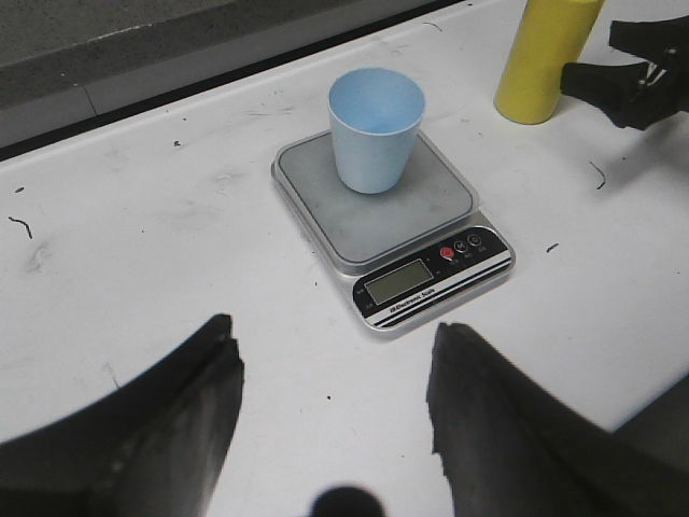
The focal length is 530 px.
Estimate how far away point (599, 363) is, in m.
0.41
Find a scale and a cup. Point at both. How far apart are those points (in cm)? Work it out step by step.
Scale: pixel (412, 250), depth ≈ 43.7 cm
Cup: pixel (377, 105), depth ≈ 43.7 cm
Offset in the image plane ≈ 12.4 cm
Depth offset = 43.7 - 43.7 = 0.0 cm
Total distance = sqrt(offset in the image plane^2 + depth offset^2) = sqrt(12.4^2 + 0.0^2) = 12.4 cm
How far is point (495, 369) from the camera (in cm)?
9.3
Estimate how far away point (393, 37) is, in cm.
64.9
